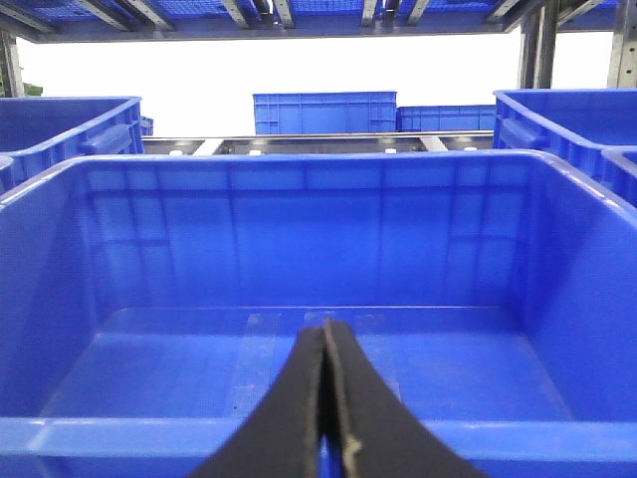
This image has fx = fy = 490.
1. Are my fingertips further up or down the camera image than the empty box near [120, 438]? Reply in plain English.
In the camera image, the fingertips appear further up.
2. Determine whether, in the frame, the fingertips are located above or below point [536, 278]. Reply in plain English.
The fingertips appear below point [536, 278] in the frame.
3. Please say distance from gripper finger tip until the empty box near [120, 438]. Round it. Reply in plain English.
Roughly 0.09 meters.
